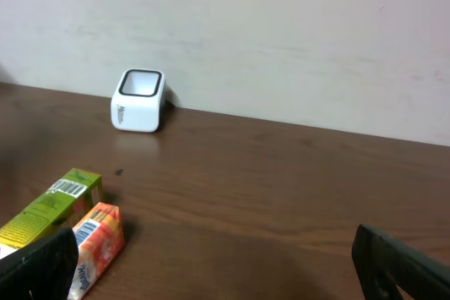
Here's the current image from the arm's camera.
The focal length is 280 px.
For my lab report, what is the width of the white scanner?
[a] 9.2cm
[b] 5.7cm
[a]

